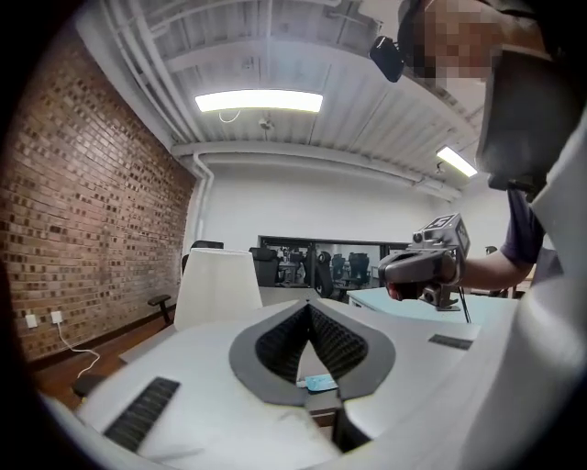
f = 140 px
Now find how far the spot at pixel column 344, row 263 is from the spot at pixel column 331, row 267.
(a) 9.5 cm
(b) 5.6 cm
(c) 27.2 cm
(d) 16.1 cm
c

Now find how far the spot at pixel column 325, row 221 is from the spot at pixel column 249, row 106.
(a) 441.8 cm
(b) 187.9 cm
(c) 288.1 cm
b

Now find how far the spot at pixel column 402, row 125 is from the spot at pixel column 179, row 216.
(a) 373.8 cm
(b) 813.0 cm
a

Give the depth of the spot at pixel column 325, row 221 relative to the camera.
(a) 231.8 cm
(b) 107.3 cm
a

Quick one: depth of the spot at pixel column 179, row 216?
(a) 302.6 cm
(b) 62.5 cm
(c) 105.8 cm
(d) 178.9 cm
d

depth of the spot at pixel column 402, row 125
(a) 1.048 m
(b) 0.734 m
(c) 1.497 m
c

